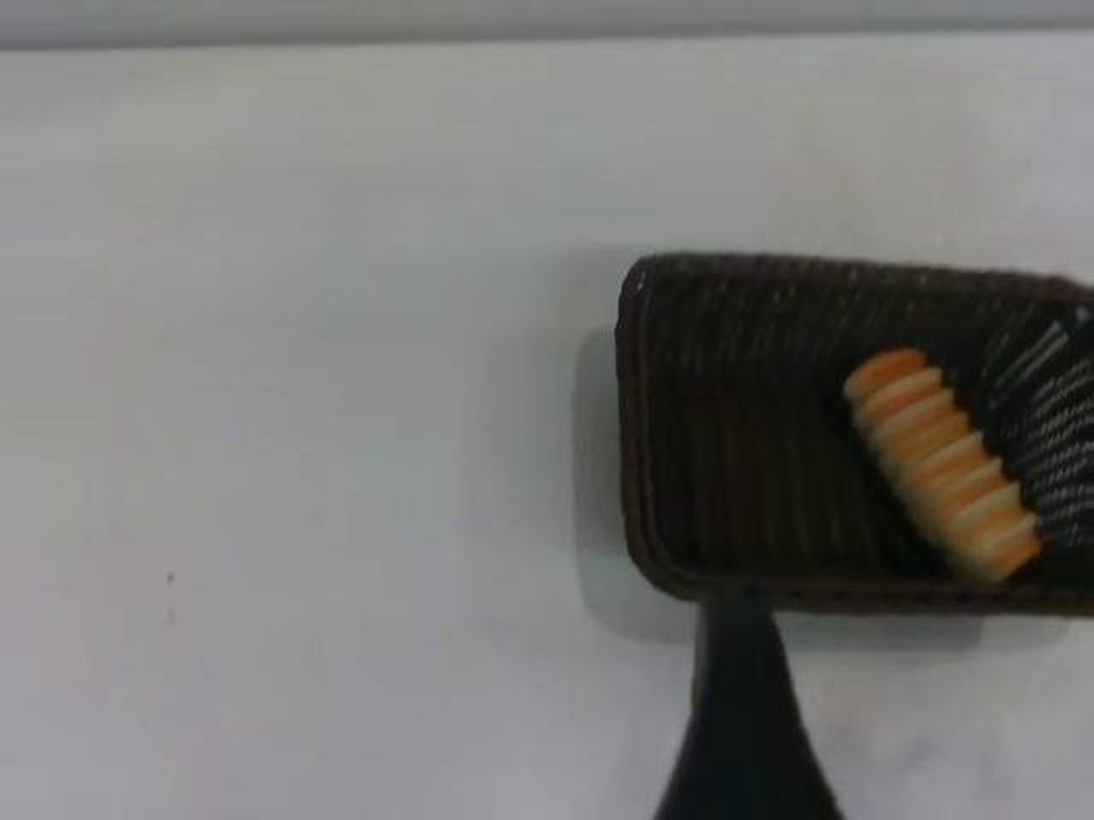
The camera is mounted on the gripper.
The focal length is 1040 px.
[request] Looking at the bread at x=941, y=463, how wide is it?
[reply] Somewhere near 57 millimetres.
